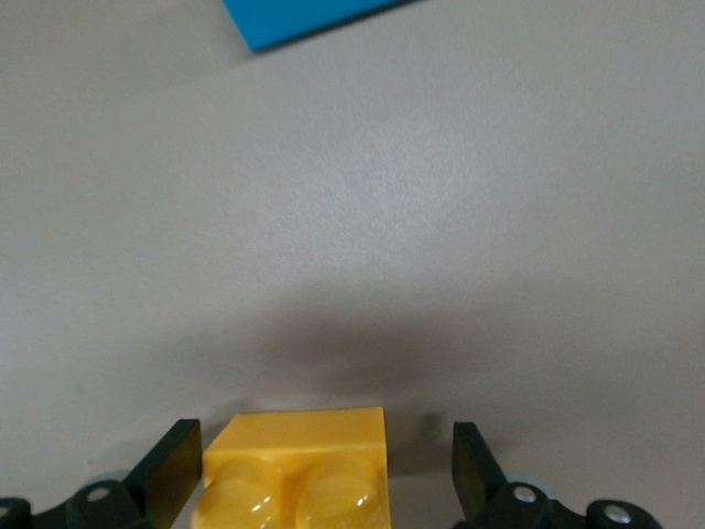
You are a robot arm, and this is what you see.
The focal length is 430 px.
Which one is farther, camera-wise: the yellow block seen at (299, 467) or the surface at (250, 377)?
The surface at (250, 377).
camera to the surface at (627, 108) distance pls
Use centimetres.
17.5 centimetres.
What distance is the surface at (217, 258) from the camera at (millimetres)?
178 millimetres.
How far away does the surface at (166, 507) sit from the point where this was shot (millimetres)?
123 millimetres.
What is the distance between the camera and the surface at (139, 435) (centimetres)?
17.8 centimetres.
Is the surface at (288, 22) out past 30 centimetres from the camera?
No.
